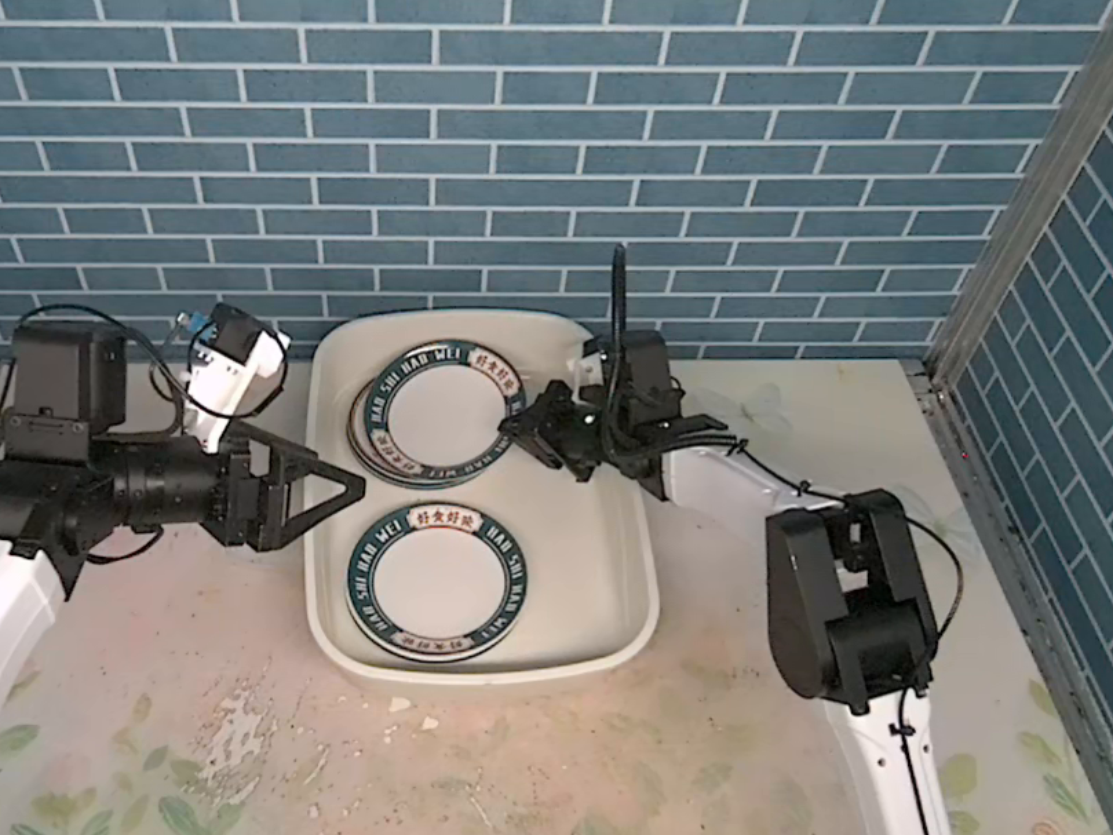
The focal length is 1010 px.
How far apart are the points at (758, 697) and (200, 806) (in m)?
0.53
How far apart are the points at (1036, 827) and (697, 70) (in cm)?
75.2
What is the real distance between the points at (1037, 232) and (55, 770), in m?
1.14
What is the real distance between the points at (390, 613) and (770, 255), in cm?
59.3
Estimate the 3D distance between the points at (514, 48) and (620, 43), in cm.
10.0
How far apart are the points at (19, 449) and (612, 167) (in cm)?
71.1
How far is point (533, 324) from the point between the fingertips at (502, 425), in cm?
13.2
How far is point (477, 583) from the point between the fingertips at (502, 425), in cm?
18.7
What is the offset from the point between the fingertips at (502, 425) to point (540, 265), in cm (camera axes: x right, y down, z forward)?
4.8, -18.4, 5.1
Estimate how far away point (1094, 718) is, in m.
1.00
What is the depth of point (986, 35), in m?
0.96
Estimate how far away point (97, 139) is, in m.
1.04
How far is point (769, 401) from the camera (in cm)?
121.4
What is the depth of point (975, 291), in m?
1.18
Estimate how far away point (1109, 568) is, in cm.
98.3
